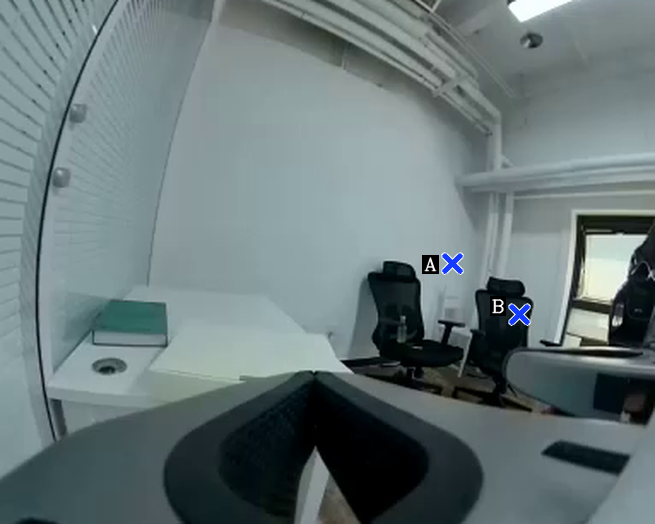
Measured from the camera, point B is 2.00 m away.
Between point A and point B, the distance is 1.01 m.
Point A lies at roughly 2.87 m from the camera.
